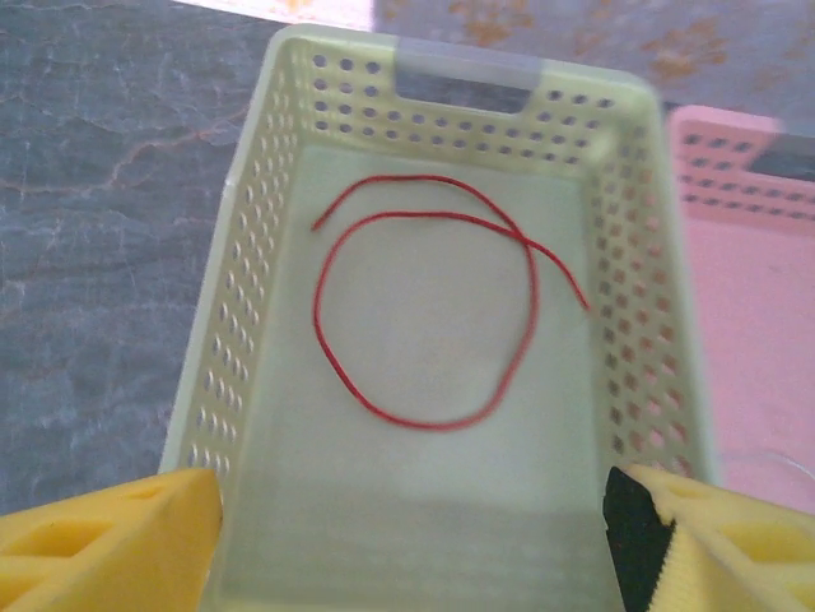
- Based on this wrist cam shot, is the green basket at (248, 332) left of where the TCP is now? (Y/N)
- Y.
- fingertips to the green basket at (248, 332), forward component along the gripper's pointing direction only?
- 148 millimetres.
